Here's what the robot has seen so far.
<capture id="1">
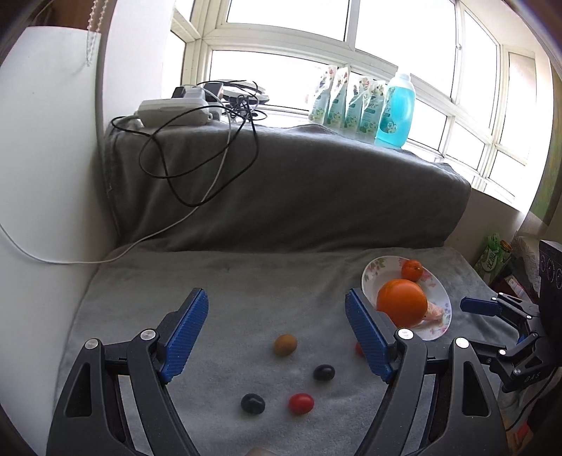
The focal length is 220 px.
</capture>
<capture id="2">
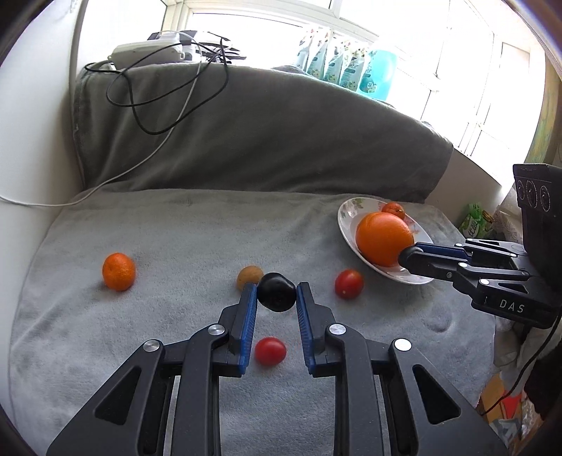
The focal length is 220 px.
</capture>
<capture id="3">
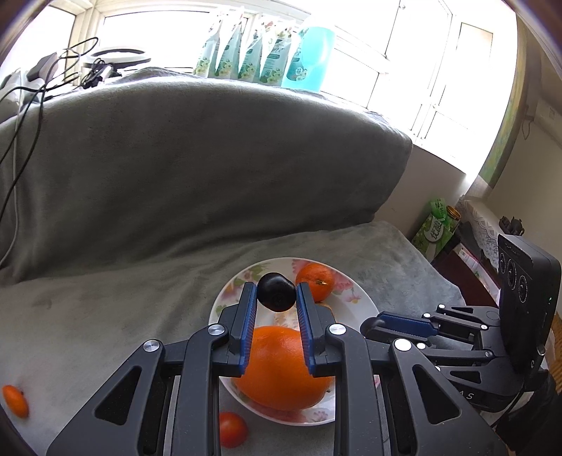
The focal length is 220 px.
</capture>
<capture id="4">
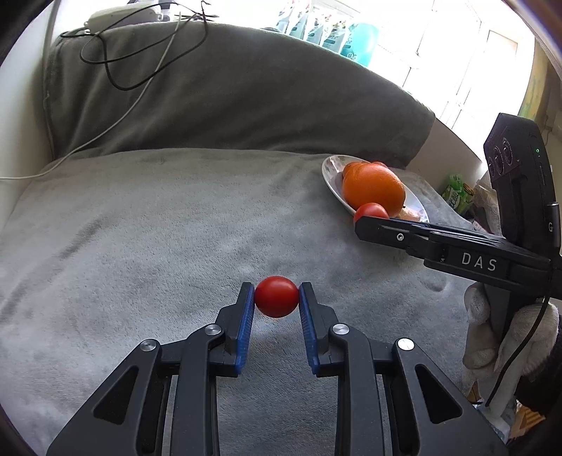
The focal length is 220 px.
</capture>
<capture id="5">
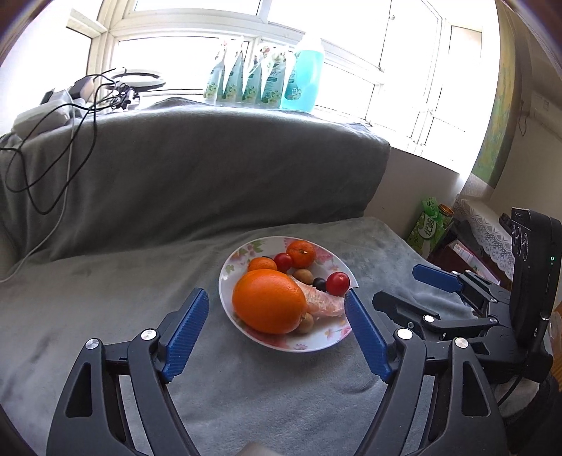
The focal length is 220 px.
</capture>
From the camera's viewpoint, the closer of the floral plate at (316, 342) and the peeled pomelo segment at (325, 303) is the floral plate.
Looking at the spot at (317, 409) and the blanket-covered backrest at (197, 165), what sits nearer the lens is the spot at (317, 409).
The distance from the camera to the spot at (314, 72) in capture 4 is 27.1 centimetres.
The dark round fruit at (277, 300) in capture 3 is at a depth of 11.8 centimetres.
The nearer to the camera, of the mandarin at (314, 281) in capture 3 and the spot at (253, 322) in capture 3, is the spot at (253, 322) in capture 3.
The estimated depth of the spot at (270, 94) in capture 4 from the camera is 28.2 centimetres.
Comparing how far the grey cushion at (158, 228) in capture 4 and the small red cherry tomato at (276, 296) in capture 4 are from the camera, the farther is the grey cushion.
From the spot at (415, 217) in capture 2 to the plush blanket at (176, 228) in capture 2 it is 45.1 centimetres.
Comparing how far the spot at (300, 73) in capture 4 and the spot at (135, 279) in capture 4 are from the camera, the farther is the spot at (300, 73) in capture 4.
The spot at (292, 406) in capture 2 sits 12.6 centimetres from the camera.
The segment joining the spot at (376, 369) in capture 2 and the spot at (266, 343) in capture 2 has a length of 10.7 centimetres.
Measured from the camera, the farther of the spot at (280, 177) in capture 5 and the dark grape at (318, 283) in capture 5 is the spot at (280, 177) in capture 5.
